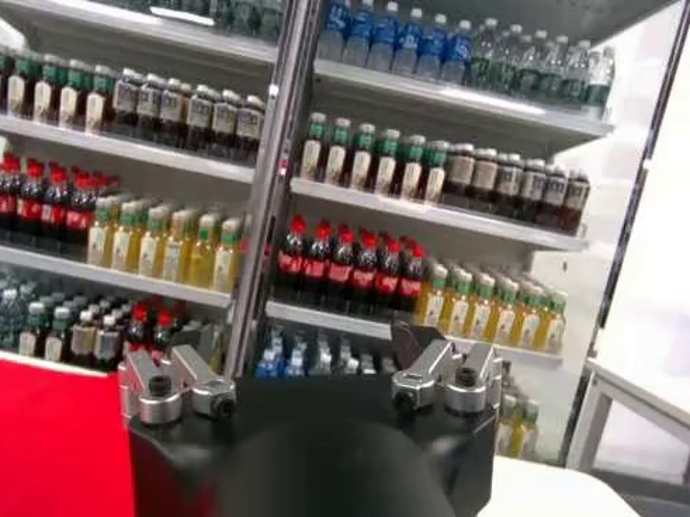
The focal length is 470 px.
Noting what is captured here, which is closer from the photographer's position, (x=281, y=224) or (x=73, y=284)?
(x=281, y=224)

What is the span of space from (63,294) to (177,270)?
17.24 inches

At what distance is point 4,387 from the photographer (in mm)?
438

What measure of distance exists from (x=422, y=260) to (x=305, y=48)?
27.20 inches

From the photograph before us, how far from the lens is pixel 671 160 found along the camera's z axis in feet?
6.41

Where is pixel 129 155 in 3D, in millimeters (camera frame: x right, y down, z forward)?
(-605, -290, 1270)

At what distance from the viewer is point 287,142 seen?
117.9 cm

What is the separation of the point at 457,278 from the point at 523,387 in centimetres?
45.4

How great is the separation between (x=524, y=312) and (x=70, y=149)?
1573 mm

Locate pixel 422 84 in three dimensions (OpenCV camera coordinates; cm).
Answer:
(21.4, -48.6, 132.6)

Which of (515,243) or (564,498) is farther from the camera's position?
(515,243)

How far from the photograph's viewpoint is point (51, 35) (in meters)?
1.42

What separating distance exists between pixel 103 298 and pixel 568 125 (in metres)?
1.52

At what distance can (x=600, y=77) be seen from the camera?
136.9 cm

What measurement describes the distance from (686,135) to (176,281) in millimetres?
2024

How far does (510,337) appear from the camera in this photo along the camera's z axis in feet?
4.65

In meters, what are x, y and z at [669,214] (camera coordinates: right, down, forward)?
(1.324, -0.180, 1.987)

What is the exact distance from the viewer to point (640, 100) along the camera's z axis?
4.236 ft

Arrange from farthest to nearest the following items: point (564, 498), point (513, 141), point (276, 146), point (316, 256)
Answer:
point (513, 141)
point (316, 256)
point (276, 146)
point (564, 498)

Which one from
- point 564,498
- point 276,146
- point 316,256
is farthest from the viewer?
point 316,256

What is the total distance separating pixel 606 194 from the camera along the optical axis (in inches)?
53.33

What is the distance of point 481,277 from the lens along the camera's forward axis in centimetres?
141.1
